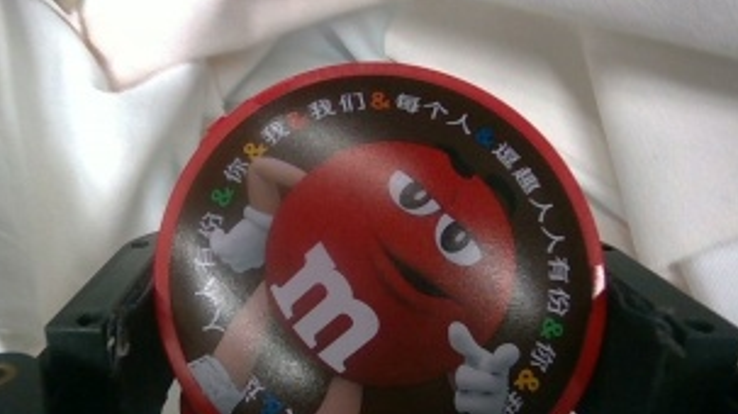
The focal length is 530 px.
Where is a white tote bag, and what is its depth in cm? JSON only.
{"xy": [719, 142], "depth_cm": 14.8}
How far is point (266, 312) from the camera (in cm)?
8.0
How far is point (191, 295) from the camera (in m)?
0.08
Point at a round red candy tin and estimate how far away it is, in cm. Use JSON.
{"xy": [378, 283], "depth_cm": 8.0}
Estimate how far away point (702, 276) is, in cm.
15.5
